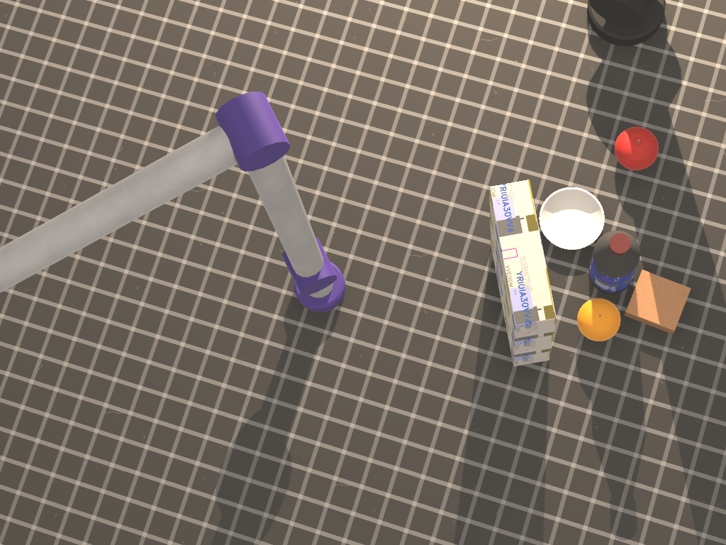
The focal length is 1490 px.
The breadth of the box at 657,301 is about 0.08m.
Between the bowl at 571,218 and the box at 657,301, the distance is 0.19m.
